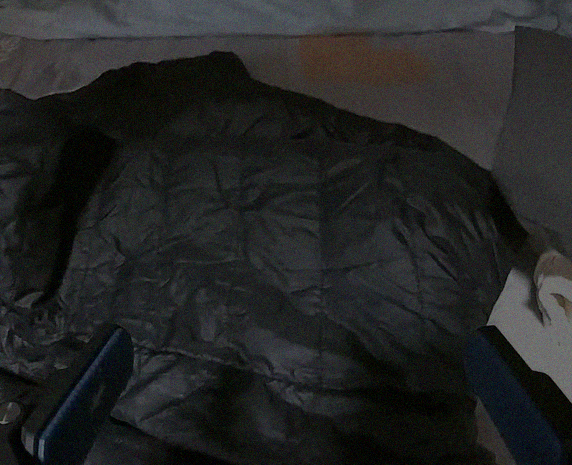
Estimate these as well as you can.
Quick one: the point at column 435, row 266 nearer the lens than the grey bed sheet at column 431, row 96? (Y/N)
Y
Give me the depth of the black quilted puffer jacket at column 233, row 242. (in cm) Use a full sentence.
Seen from the camera, the black quilted puffer jacket at column 233, row 242 lies at a depth of 20.0 cm.
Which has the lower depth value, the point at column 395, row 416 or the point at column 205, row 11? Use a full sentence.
Of the point at column 395, row 416 and the point at column 205, row 11, the camera is closer to the point at column 395, row 416.
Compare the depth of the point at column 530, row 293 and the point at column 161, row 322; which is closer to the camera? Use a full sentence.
From the camera's viewpoint, the closer of the point at column 530, row 293 and the point at column 161, row 322 is the point at column 161, row 322.
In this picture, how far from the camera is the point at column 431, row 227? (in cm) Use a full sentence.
From the viewpoint of this photo, the point at column 431, row 227 is 19.0 cm away.
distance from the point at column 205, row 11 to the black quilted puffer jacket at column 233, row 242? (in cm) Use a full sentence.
As the crow flies, the point at column 205, row 11 to the black quilted puffer jacket at column 233, row 242 is 29.8 cm.
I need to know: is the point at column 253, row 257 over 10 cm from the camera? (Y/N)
Y
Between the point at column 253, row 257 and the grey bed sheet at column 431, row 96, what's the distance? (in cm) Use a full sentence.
The point at column 253, row 257 and the grey bed sheet at column 431, row 96 sit about 22.6 cm from each other.
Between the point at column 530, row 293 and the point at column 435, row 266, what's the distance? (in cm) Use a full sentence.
The 3D distance between the point at column 530, row 293 and the point at column 435, row 266 comes to 9.1 cm.
